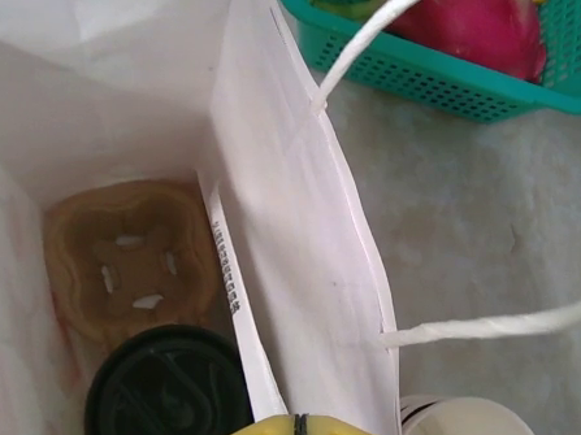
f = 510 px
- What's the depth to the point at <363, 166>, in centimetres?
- 44.7 cm.
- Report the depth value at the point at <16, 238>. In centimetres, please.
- 27.4 cm.
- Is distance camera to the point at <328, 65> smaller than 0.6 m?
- Yes.
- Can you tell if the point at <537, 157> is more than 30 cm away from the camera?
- Yes.
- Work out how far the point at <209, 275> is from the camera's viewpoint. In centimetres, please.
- 35.1 cm.
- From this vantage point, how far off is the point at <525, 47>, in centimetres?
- 39.8 cm.
